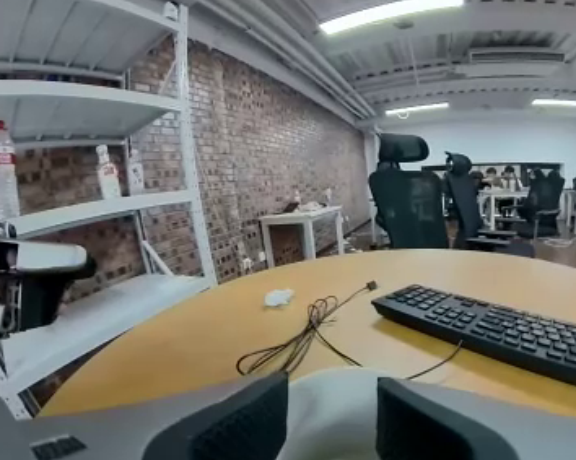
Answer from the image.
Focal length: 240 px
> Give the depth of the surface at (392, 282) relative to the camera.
roughly 464 millimetres
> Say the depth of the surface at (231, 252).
roughly 2132 millimetres
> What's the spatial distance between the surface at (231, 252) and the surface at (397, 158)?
roughly 1524 millimetres
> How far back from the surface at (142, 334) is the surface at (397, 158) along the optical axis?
roughly 762 millimetres
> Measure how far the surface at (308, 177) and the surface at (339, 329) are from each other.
roughly 3050 millimetres
